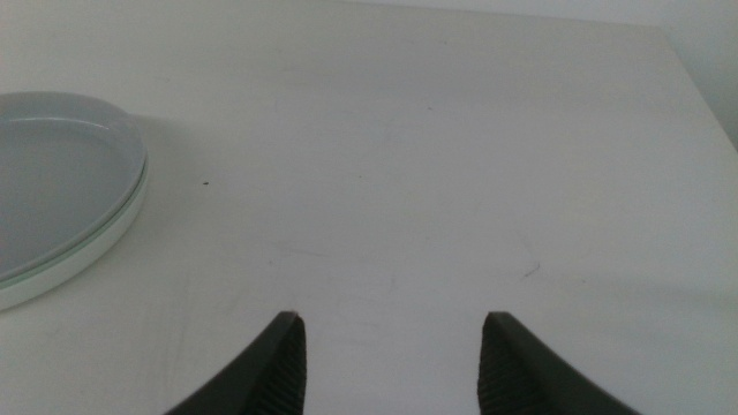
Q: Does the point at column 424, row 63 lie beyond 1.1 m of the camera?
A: Nope.
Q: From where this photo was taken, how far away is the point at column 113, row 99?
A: Somewhere near 0.415 m.
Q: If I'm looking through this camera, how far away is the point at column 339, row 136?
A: 0.389 m or so.
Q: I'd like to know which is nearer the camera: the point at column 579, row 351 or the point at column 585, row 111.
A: The point at column 579, row 351 is closer.
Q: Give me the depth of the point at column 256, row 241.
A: Depth: 0.307 m.
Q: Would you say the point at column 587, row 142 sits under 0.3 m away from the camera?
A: Nope.
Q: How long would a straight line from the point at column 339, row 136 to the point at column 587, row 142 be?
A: I get 0.183 m.
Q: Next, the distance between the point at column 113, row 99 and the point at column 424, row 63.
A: 0.267 m or so.
